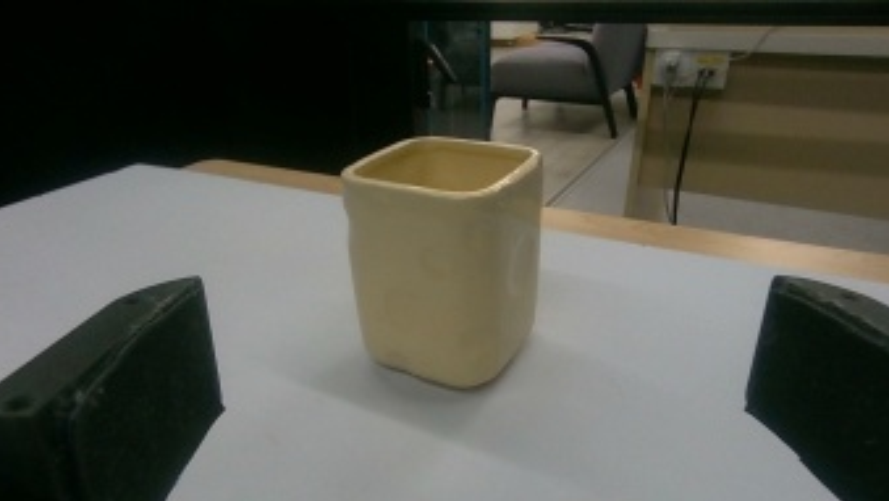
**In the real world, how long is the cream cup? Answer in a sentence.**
At full length, the cream cup measures close to 13.7 cm.

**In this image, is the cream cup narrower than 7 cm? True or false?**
false

